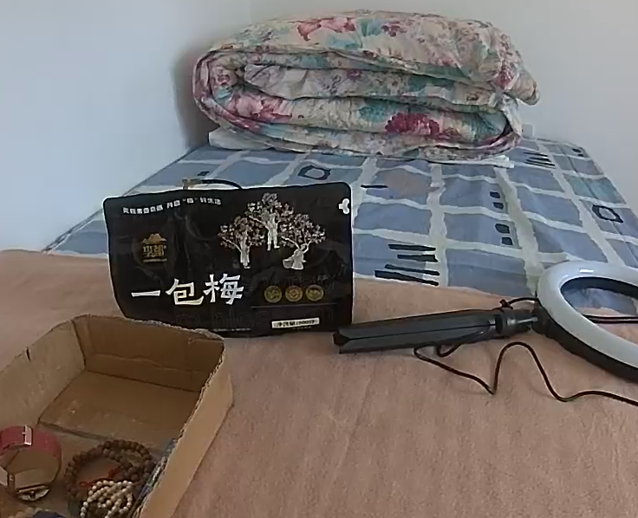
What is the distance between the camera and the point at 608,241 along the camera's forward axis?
0.821 meters

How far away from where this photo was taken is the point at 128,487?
12.84 inches

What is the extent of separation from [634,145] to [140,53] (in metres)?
1.412

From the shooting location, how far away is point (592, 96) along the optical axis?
4.701 feet

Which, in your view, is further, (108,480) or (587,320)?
(587,320)

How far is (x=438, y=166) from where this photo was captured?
1.123m

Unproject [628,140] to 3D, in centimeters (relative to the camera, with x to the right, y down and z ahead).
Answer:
(96.4, -41.3, 145.2)

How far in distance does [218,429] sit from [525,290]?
42.9 cm

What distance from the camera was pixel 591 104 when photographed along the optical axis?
1442mm

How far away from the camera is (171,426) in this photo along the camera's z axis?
40.1 cm

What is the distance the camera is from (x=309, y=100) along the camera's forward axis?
1.152 metres

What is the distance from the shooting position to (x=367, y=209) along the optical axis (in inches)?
34.94

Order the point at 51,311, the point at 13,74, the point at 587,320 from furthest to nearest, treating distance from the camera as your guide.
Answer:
1. the point at 13,74
2. the point at 51,311
3. the point at 587,320

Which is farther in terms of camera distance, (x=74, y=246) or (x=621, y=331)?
(x=74, y=246)

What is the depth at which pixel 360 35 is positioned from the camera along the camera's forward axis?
3.471ft

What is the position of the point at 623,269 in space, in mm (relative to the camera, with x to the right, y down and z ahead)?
(426, -3, 663)

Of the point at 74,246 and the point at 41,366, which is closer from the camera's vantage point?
the point at 41,366

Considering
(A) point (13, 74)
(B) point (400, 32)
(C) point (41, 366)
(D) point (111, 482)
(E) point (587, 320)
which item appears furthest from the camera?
(B) point (400, 32)

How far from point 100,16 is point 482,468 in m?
0.947

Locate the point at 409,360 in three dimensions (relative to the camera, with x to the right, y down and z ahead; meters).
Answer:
(0.086, 0.095, 0.495)

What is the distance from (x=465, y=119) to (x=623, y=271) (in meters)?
0.565

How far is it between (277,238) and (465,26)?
79.8cm

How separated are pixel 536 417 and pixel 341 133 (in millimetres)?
867
